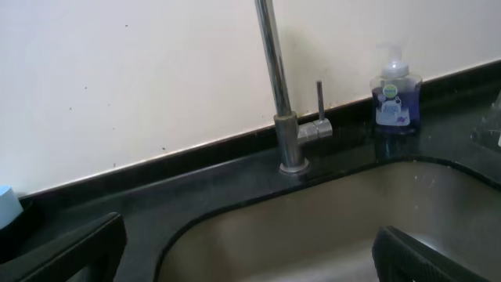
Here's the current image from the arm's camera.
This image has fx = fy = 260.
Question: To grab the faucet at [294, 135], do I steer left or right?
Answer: Right

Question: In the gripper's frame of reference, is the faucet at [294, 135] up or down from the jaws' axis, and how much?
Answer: 113 mm down

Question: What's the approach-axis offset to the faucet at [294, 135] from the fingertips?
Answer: 309 mm

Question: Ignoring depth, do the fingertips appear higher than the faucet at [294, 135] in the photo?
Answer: No

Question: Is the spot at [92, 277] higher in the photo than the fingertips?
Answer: No

